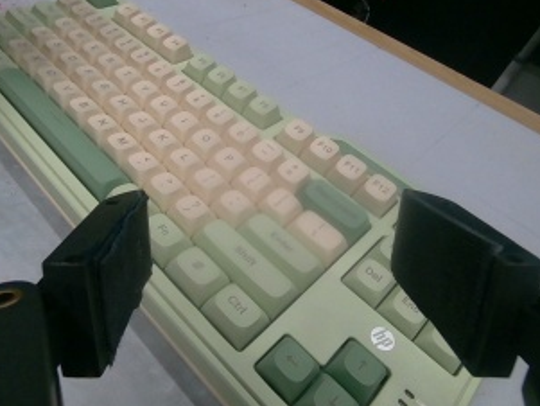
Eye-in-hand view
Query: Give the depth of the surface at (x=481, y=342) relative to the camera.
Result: Approximately 7.6 cm.
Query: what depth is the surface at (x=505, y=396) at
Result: It's roughly 18.9 cm from the lens.
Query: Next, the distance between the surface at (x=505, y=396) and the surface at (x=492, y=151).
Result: approx 21.5 cm
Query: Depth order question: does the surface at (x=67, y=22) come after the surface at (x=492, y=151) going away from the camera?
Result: Nope
